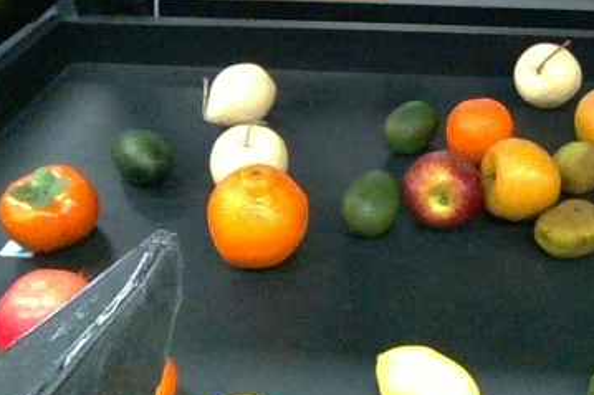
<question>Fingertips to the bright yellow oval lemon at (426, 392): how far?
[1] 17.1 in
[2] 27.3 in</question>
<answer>1</answer>
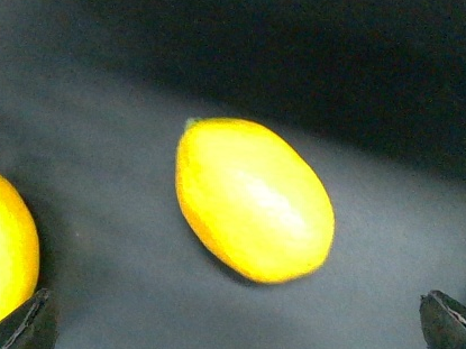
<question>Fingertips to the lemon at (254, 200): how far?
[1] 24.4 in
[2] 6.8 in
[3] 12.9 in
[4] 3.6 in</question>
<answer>4</answer>
